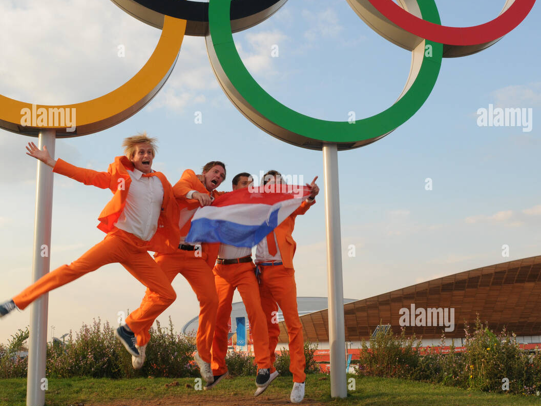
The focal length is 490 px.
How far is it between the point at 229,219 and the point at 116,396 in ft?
8.74

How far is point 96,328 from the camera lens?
825 centimetres

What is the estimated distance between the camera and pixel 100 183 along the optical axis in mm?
5276

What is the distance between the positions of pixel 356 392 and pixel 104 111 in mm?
4894

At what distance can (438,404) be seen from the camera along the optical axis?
19.1 feet

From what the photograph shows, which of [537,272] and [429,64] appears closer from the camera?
[429,64]

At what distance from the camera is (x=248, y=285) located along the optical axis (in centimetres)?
581

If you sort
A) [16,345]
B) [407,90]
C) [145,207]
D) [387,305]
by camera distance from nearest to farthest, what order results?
[145,207]
[407,90]
[16,345]
[387,305]

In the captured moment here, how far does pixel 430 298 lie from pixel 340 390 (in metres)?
16.6

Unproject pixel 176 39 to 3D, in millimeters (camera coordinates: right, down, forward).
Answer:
(-1250, -2168, 6568)

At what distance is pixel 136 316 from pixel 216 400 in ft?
4.67

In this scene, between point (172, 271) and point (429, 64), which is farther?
point (429, 64)

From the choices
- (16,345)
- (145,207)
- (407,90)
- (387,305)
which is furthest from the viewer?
(387,305)

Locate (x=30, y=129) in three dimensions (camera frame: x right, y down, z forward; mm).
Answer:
(-2964, -902, 6117)

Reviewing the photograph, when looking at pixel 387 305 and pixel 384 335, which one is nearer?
pixel 384 335

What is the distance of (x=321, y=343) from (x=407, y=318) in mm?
4765

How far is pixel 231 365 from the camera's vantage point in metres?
8.59

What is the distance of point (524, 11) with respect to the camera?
25.1ft

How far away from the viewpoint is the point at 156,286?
539cm

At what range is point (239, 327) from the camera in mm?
13921

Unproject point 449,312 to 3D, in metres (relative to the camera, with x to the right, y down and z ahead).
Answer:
(8.10, 4.97, 22.14)

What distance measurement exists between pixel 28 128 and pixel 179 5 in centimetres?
254

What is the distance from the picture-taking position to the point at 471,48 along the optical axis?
7.52 meters
